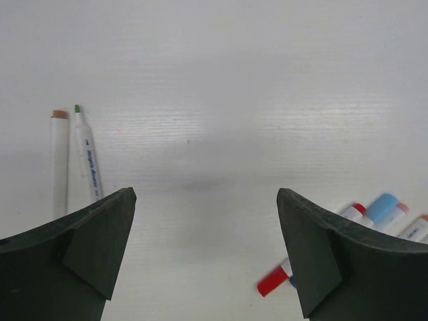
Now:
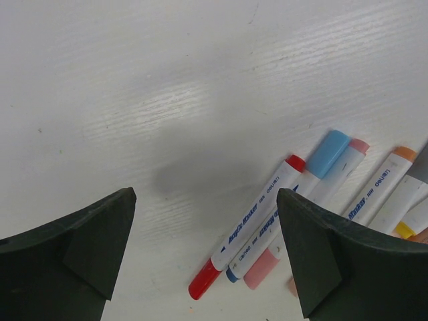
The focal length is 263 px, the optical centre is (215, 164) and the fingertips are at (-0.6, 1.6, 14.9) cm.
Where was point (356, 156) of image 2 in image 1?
[400, 214]
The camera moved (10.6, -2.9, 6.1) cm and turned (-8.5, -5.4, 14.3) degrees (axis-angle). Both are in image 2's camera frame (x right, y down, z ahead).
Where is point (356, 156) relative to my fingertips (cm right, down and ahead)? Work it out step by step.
Match in image 1: (400, 214)
Lens distortion: small
Corrected for the turn = (400, 214) rotated by (8.5, 5.4, -14.3) degrees = (441, 123)
Shift in x = 441 - 356 = 85 px
Pixels from centre = 441 - 215 = 226 px
Depth = (focal length * move right - pixels from centre * move ahead) / shift = (263 * 10.6 - 226 * 6.1) / 85 = (2787.8 - 1378.6) / 85 = 1409.2 / 85 = 16.6 cm
Right of the camera = (x - centre x) * depth / focal length = (356 - 215) * 16.6 / 263 = 8.9 cm
Down from the camera = (y - centre y) * depth / focal length = (156 - 164) * 16.6 / 263 = -0.5 cm
From the fingertips = (right, down, depth) - fingertips = (8.9, -0.5, 16.6) - (-0.6, 1.6, 14.9) = (9.5, -2.1, 1.7) cm
Would closing now pinch that exact spot? no
